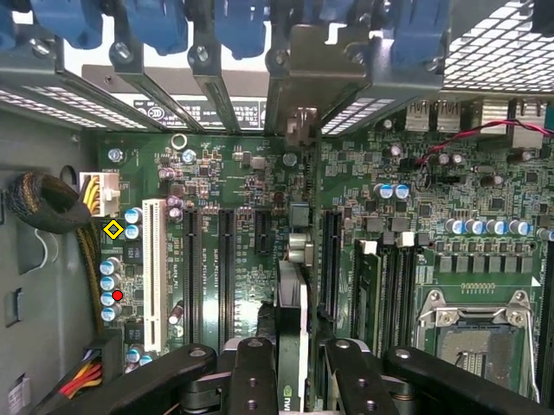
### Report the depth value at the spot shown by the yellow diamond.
Approximately 198 millimetres.

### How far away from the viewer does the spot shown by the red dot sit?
Approximately 198 millimetres.

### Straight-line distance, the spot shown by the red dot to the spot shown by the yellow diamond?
Approximately 38 millimetres.

